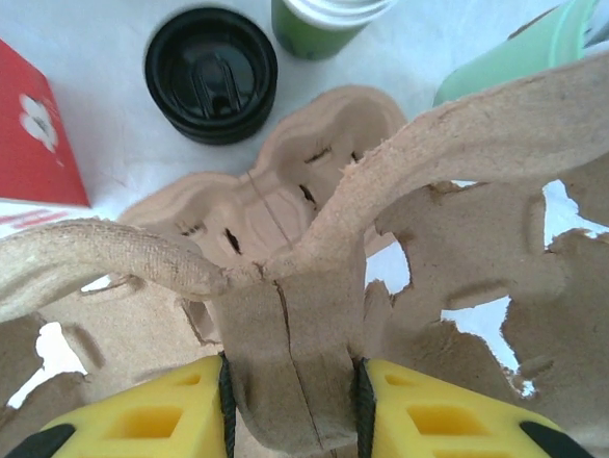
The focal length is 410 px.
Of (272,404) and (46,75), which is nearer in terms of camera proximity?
(272,404)

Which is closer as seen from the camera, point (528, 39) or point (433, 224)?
point (433, 224)

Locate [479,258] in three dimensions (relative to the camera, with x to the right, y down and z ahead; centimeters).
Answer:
(4.5, 0.8, 10.7)

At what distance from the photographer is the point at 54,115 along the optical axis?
0.981 ft

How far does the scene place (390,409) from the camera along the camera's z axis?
6.7 centimetres

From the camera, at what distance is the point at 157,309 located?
104 millimetres

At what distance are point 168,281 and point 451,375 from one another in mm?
85

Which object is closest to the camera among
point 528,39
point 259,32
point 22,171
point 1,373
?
point 1,373

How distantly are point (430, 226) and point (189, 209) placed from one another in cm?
18.5

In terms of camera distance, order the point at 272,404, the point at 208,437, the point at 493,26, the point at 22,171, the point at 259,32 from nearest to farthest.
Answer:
the point at 208,437 < the point at 272,404 < the point at 22,171 < the point at 259,32 < the point at 493,26

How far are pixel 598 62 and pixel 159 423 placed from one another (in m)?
0.097

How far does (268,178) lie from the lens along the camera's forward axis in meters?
0.262

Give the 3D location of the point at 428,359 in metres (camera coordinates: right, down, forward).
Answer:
(0.035, 0.037, 0.117)

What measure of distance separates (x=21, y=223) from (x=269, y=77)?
0.629 ft

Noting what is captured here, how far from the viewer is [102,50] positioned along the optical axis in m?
0.315

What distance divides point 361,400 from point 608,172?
0.075 meters

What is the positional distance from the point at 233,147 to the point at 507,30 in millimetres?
274

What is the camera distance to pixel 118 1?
0.316 m

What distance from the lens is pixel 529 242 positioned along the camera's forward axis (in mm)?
104

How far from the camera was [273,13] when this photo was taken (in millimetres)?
295

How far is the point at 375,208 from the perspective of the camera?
77mm

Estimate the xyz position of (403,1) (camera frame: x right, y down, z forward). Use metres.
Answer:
(0.087, -0.200, 0.358)

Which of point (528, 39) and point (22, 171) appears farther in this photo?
point (528, 39)
